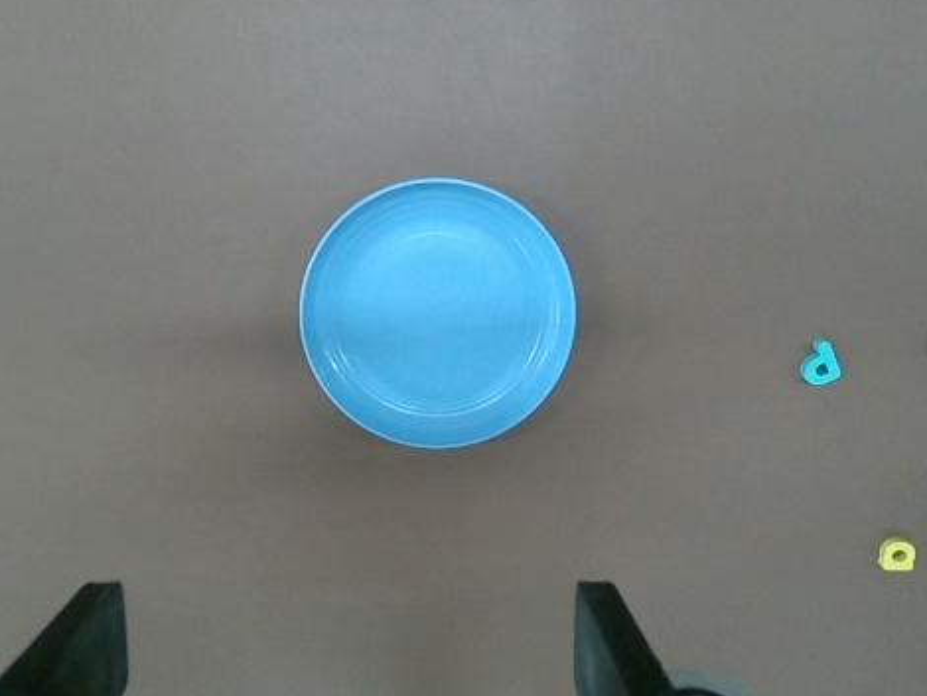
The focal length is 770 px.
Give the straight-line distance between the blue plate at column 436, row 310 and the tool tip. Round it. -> I'd put it at 0.40 m.
